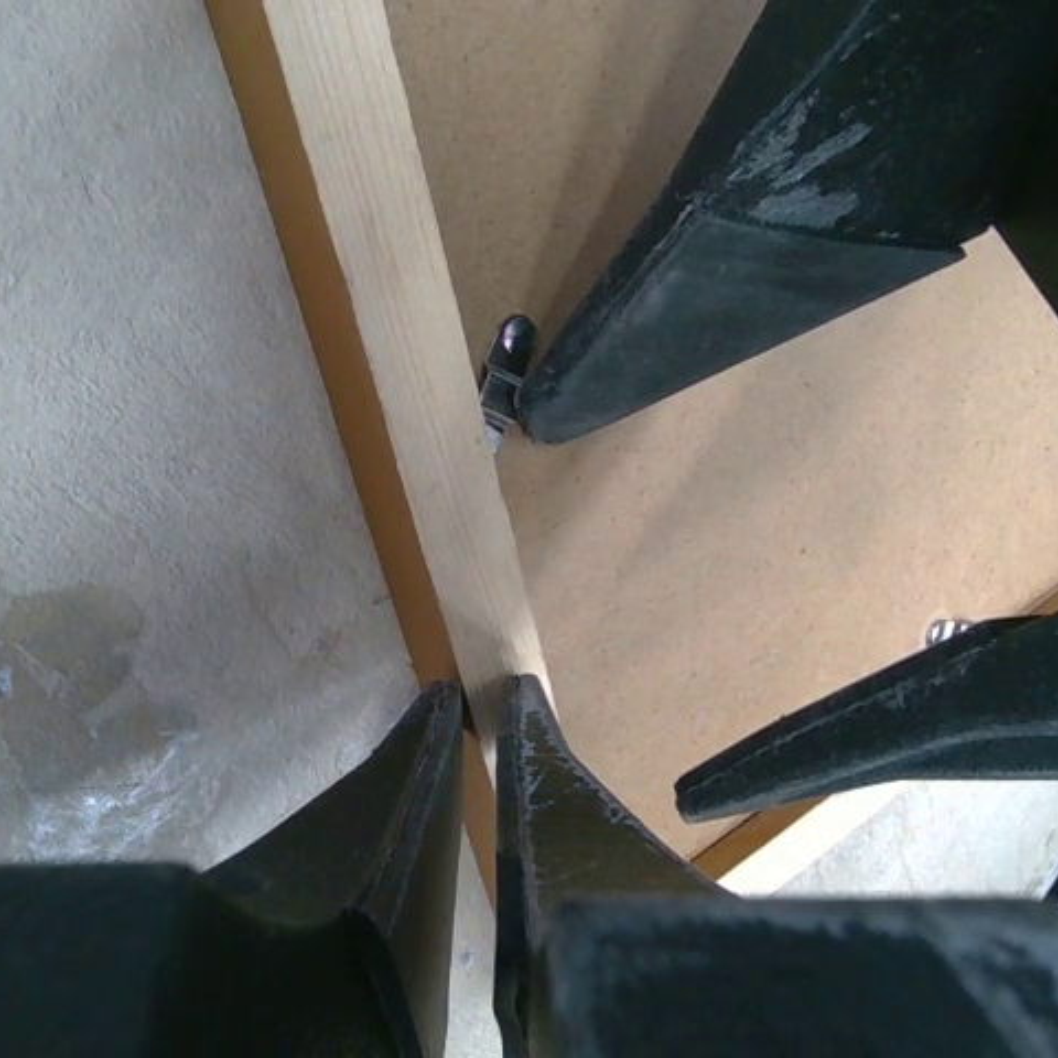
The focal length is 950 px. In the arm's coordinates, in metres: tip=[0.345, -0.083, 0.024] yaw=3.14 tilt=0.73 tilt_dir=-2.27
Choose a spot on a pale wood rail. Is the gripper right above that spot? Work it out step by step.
Pale wood rail: at (369, 265)
Going straight down, the gripper lands at: (438, 658)
Offset right in the image ≈ -0.017 m
Offset up in the image ≈ 0.066 m
Image right, in the arm's axes = (cos(yaw), sin(yaw)) = (cos(3.14), sin(3.14)) = (-1.000, 0.002)
Image up, in the arm's axes = (-sin(yaw), cos(yaw)) = (-0.002, -1.000)
Move = offset right × image right + offset up × image up = -0.017 × (-1.000, 0.002) + 0.066 × (-0.002, -1.000) = (0.017, -0.066) m
Target = tip + move = (0.345, -0.083) + (0.017, -0.066) = (0.362, -0.149) m
Length of the move = √(0.017² + (-0.066)²) = 0.068 m
Lined up (within 0.02 m)? 0.068 ≥ 0.02, so no
